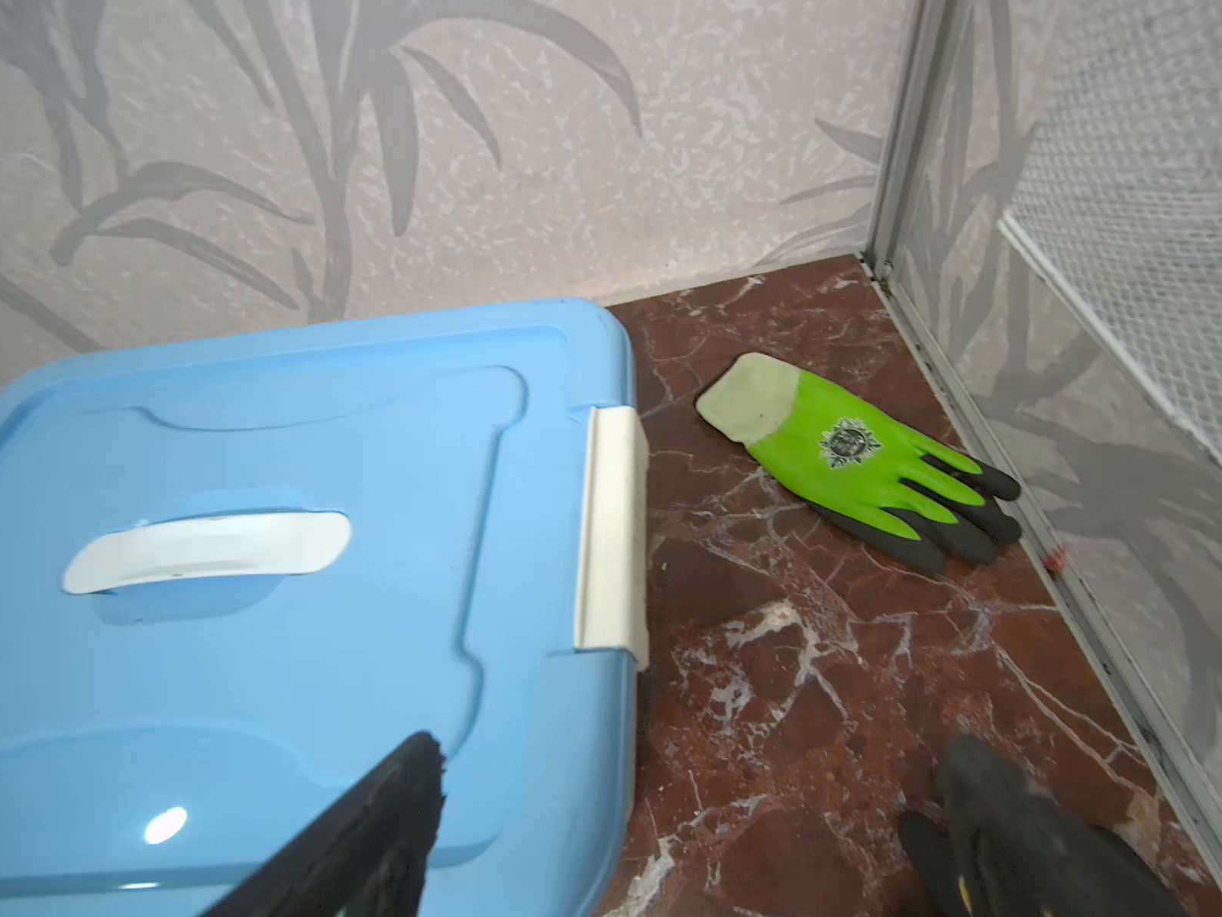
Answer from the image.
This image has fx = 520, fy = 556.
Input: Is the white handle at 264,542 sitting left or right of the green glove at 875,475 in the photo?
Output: left
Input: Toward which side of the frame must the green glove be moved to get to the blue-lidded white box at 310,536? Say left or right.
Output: left
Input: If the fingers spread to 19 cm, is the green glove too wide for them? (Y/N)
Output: N
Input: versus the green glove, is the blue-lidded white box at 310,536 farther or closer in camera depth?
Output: closer
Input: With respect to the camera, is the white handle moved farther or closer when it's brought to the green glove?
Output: farther
